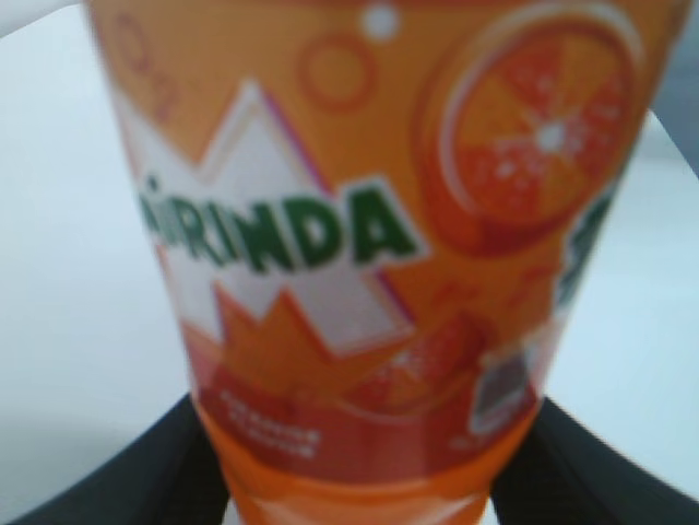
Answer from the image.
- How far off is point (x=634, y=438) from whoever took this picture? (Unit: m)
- 0.189 metres or so.
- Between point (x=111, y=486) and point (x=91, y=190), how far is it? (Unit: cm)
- roughly 22.9 centimetres
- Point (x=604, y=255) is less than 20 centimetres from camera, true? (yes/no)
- No
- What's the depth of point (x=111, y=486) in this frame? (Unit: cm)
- 7.5 centimetres, roughly.
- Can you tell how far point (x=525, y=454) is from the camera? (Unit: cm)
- Somewhere near 9.2 centimetres.
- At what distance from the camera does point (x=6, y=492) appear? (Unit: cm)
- I'd estimate 16.8 centimetres.
